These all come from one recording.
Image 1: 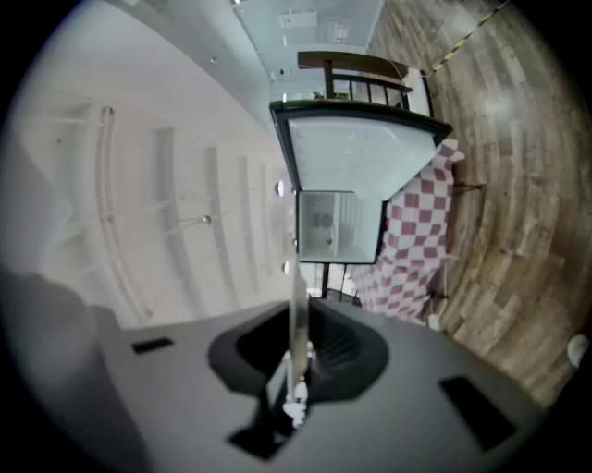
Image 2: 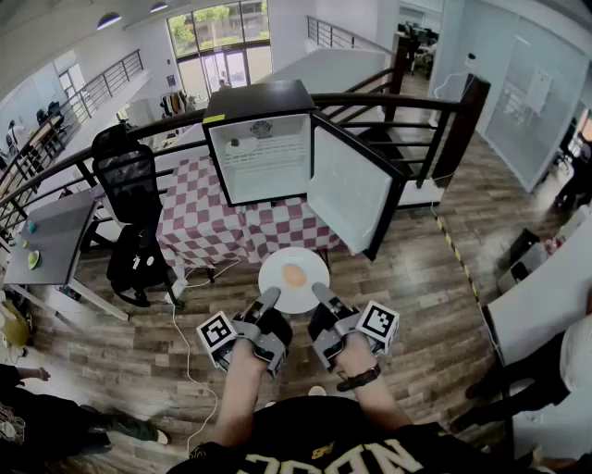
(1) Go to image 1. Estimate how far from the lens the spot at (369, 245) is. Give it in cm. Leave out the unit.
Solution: 75.1
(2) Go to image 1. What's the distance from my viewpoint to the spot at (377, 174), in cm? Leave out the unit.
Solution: 43.2
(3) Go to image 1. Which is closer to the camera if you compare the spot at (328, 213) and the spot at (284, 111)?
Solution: spot at (284, 111)
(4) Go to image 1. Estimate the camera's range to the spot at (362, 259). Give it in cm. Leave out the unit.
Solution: 73.3
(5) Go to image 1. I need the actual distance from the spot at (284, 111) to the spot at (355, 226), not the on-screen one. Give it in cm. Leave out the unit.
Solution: 79.0
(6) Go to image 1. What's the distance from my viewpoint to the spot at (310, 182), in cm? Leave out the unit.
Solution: 55.2
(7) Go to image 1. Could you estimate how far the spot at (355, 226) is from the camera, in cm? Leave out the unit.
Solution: 87.9
